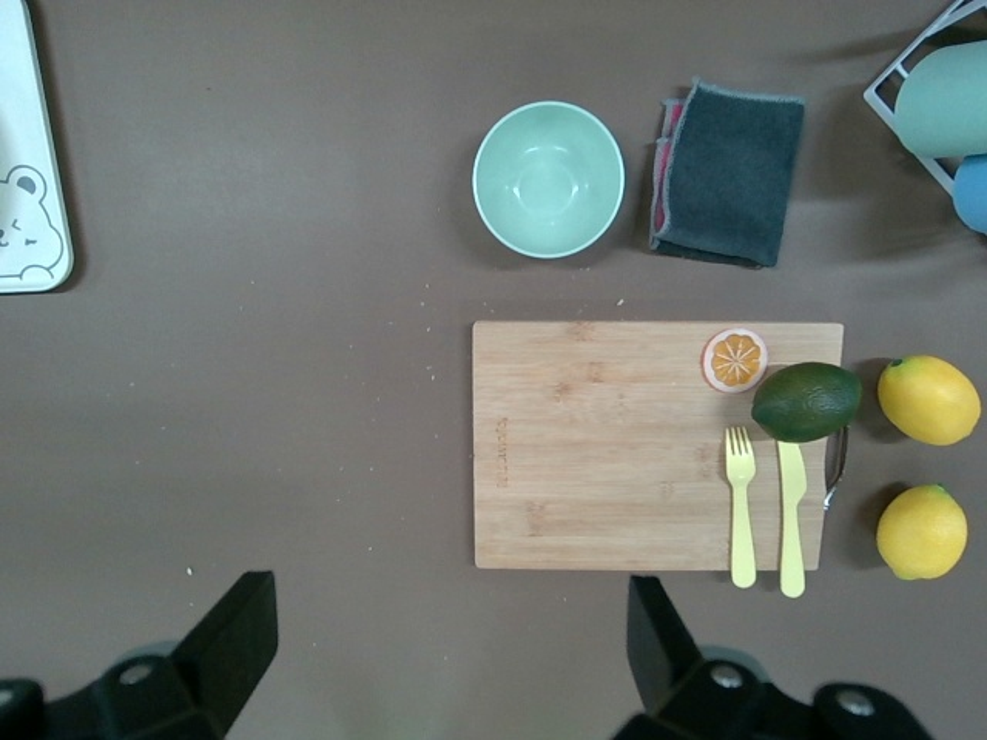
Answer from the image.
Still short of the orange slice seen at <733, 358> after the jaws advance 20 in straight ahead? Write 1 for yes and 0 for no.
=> 0
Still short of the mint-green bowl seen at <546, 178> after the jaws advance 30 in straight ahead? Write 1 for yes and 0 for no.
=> 0
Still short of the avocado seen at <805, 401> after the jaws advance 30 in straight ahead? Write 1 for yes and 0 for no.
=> 0
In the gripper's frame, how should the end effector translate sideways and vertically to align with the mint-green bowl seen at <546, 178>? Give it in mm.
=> To line the gripper up with the mint-green bowl seen at <546, 178> in its own frame, it should move 56 mm to the right and 184 mm up.
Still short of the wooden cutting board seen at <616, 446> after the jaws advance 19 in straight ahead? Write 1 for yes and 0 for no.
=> 0
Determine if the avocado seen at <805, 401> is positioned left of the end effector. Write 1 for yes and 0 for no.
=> 0
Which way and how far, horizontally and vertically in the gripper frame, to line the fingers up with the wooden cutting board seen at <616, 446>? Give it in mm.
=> It's 123 mm to the right and 52 mm down in the gripper's frame.
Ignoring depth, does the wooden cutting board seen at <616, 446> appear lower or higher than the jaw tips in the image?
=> The wooden cutting board seen at <616, 446> is higher in the image.
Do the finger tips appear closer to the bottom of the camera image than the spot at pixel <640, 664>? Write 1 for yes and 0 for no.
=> 0.
